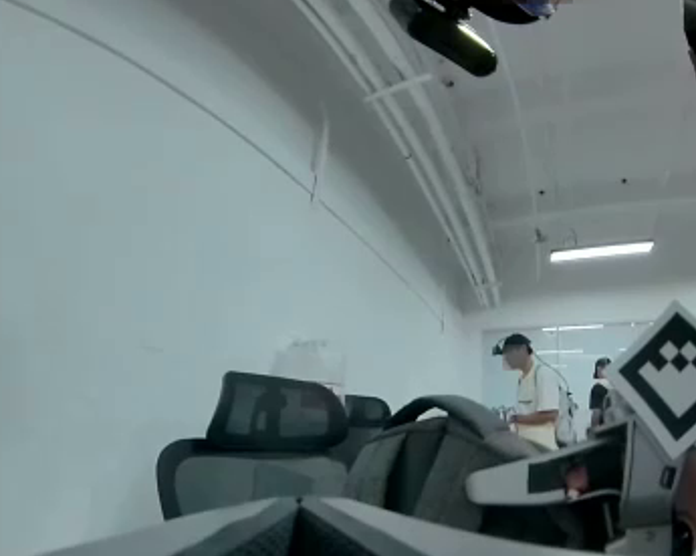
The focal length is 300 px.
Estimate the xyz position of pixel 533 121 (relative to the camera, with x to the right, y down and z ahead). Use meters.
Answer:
(1.702, -1.479, 2.642)

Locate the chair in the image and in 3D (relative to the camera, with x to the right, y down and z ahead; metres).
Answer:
(263,420), at (-0.167, 0.284, 0.549)

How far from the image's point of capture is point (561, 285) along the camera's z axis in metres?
3.792

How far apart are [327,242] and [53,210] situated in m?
1.188

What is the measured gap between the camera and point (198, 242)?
0.931 metres

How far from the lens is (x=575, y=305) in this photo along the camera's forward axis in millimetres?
3626

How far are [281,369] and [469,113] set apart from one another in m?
2.798

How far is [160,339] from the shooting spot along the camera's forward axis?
743 mm

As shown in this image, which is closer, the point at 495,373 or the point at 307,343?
the point at 307,343

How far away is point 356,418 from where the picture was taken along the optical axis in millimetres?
1381

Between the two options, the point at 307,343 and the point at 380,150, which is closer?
the point at 307,343

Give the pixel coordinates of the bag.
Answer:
(446, 456)

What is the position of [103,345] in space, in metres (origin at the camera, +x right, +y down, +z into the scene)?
(-0.609, 0.143, 0.604)

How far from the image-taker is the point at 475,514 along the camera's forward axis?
17.5cm

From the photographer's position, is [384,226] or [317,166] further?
[384,226]

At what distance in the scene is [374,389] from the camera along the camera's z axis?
1.746m

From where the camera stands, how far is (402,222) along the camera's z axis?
2638 millimetres

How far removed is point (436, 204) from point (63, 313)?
93.35 inches

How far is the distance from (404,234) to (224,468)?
7.842ft
